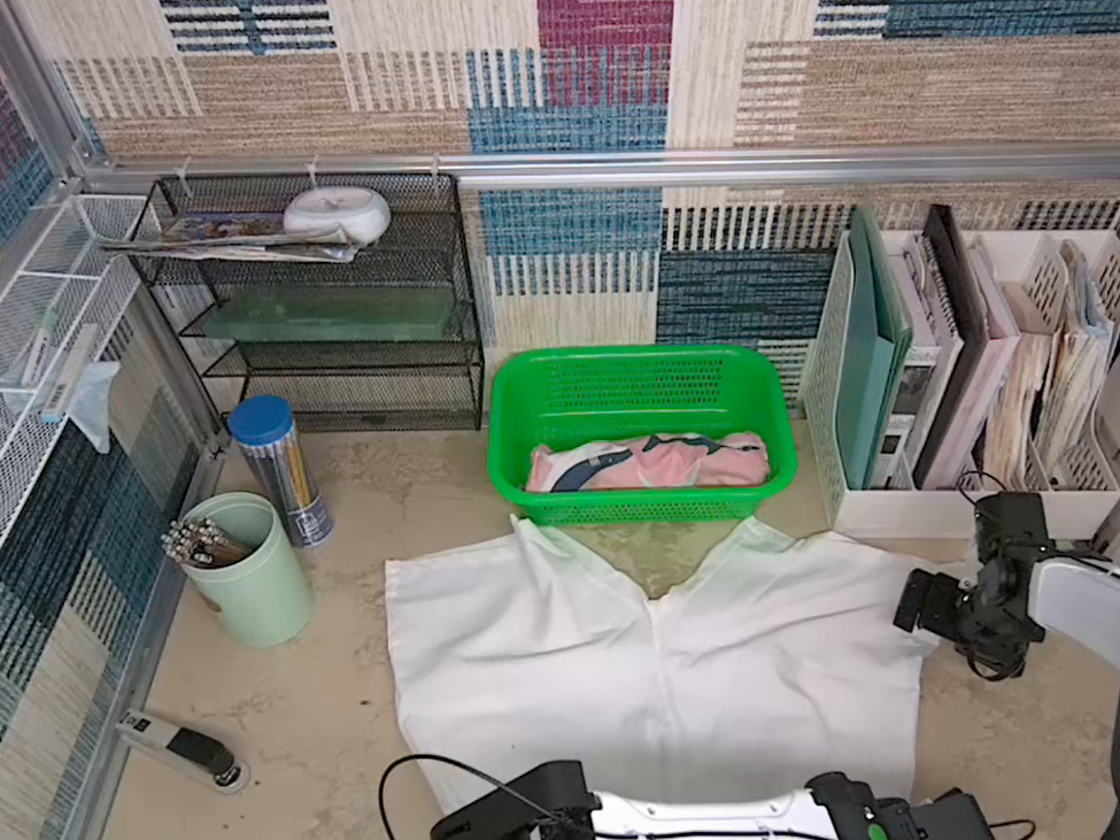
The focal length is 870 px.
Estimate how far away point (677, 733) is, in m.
0.908
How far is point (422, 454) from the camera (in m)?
1.200
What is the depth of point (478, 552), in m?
1.087
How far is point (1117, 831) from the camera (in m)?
0.575
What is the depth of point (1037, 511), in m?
0.812
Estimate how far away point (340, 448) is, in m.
1.205
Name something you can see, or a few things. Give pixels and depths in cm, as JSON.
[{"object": "pink shark print shorts", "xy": [667, 459], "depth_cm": 106.8}, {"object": "green plastic basket", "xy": [661, 432], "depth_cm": 110.2}, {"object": "green folder", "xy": [873, 359], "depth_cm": 88.4}]
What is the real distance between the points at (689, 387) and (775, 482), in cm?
22.4
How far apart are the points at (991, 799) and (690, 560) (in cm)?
41.3
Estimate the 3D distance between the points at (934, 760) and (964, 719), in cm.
6.0
